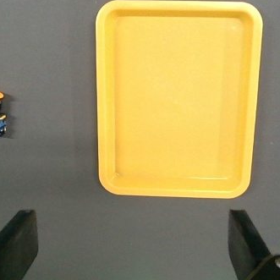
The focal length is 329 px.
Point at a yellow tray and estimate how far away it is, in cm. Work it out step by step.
Pixel: (179, 96)
Endpoints: (175, 196), (179, 1)
Size in the image = √((179 − 175)² + (196 − 1)²) = 195 px
True size ≈ 33.2 cm
Depth = focal length × true size ÷ size in the image = 329 × 33.2 ÷ 195 = 56.0 cm
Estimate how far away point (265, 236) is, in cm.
61.8
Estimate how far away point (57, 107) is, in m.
0.589
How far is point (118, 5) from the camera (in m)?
0.520
